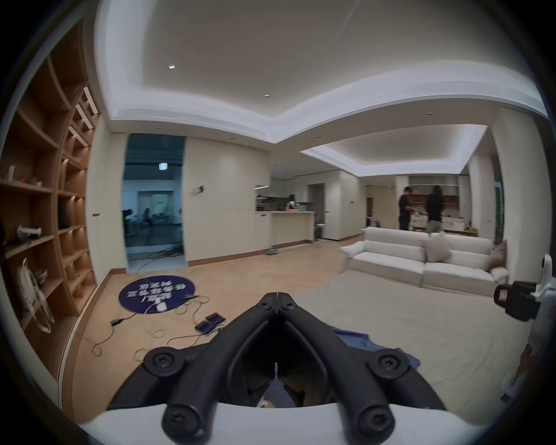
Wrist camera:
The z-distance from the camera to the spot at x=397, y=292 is 92.4cm.
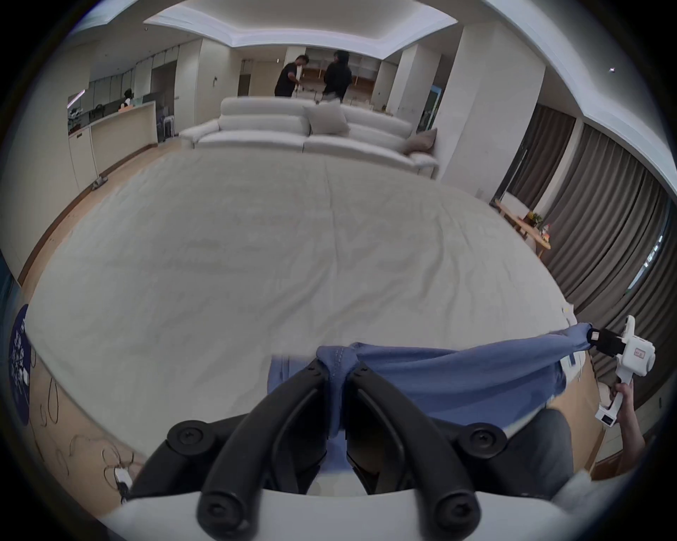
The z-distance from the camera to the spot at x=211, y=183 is 50.6cm.
